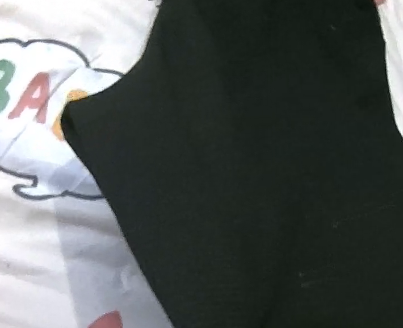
1. Depth estimate for the spot at pixel [36, 309], please. Use cm. Leave out the unit.
26.1
2. i need the depth for the spot at pixel [134, 308]
Use cm. Leave out the unit.
28.8
3. camera to the spot at pixel [78, 219] distance pls
Use cm. Leave out the unit.
28.6
4. Could you estimate how far the spot at pixel [118, 46] is from the camera? Use cm. Leave out the unit.
33.9
